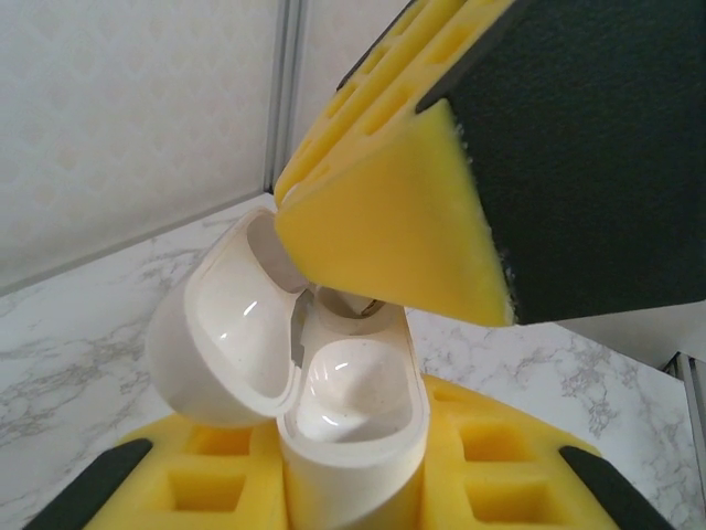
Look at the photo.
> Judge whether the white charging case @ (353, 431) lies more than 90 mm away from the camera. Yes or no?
no
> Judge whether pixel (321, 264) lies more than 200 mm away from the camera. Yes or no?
no
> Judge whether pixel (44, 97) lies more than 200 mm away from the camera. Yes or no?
yes
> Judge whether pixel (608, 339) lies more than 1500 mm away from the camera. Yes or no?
no
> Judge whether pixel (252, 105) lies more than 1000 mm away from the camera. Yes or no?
no
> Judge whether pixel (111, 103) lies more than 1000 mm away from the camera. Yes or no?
no
